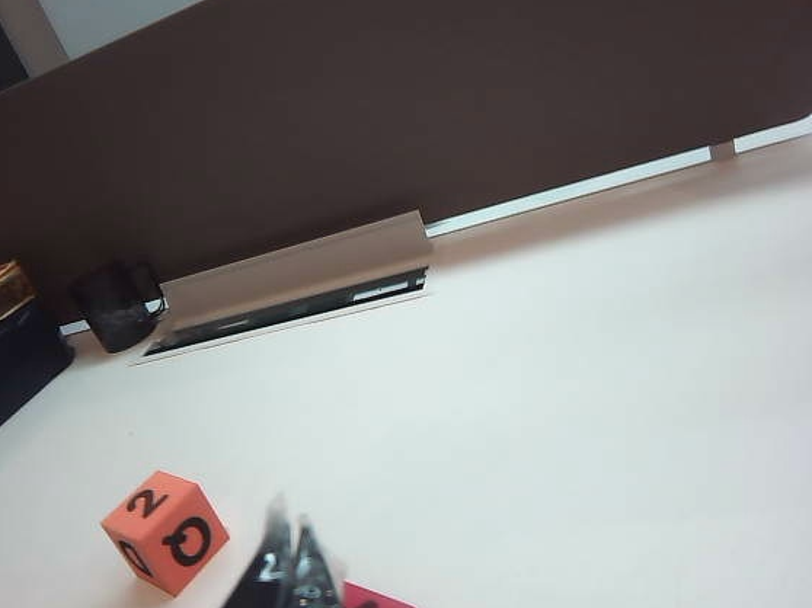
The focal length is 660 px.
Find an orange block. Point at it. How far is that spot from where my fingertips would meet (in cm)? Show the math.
Where the fingertips would meet: at (292, 541), depth ≈ 9.6 cm
Orange block: at (166, 531), depth ≈ 42.7 cm
Ahead = object depth - fingertip depth = 42.7 - 9.6 = 33.1 cm
Right of the fingertips ≈ -11.2 cm
Down from the fingertips ≈ 12.2 cm
Straight-line distance = sqrt(ahead^2 + right^2 + down^2) = sqrt(33.1^2 + (-11.2)^2 + 12.2^2) = 37.0 cm
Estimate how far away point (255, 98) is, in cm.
76.3
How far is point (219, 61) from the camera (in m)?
0.75
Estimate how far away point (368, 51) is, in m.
0.72
